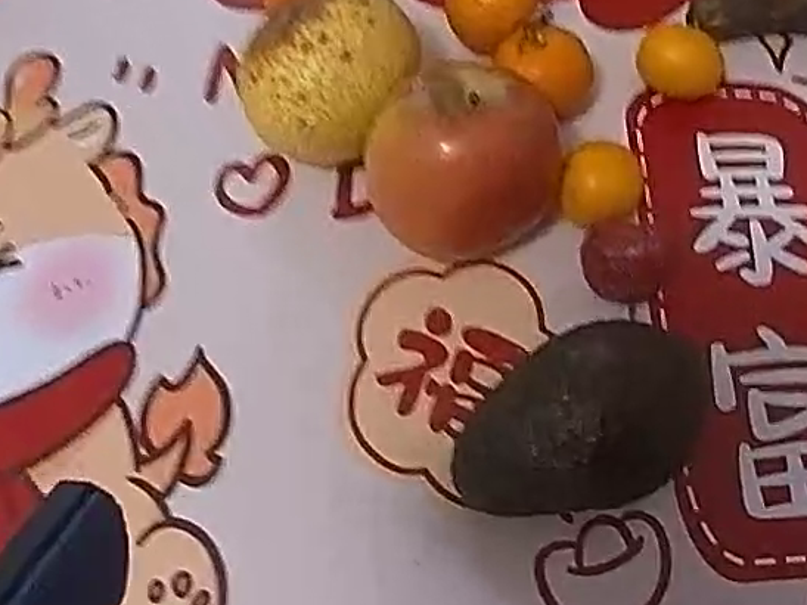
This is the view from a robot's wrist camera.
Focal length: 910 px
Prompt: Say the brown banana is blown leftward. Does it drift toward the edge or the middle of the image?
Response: The middle.

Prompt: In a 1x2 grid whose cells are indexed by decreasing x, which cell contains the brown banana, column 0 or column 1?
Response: Column 0.

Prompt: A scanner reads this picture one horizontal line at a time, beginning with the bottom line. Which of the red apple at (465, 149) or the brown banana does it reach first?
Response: The red apple.

